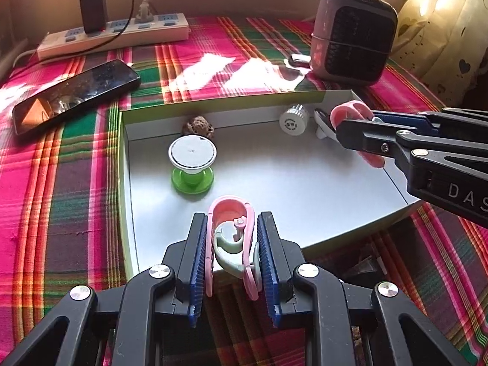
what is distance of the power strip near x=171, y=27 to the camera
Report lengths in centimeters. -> 36.9
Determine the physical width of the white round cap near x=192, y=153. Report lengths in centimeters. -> 3.3
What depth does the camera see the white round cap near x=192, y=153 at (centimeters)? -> 18.4
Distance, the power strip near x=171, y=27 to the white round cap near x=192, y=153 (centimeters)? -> 27.7
